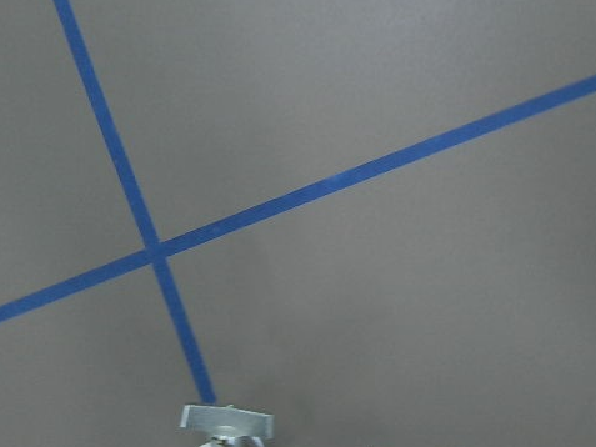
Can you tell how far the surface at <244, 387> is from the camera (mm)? about 365 mm
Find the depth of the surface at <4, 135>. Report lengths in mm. about 397 mm
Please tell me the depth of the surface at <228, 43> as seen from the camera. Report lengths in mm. about 379 mm
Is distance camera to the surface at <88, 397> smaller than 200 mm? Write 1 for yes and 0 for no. 0
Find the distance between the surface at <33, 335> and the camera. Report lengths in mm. about 386 mm
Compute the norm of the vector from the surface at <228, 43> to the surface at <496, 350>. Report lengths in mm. about 259 mm
